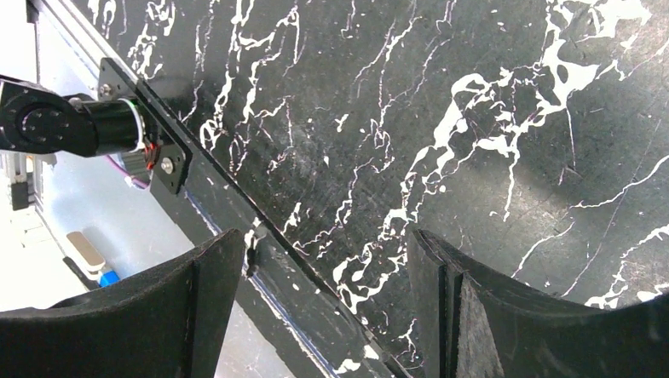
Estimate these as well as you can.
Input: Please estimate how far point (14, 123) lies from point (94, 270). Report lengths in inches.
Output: around 16 in
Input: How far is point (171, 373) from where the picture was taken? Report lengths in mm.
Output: around 90 mm
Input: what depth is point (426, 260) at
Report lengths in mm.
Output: around 119 mm
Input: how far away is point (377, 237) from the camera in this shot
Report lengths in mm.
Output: around 287 mm
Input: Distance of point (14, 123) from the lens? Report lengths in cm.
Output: around 34 cm
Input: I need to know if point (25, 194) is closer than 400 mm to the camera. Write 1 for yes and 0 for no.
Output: 0
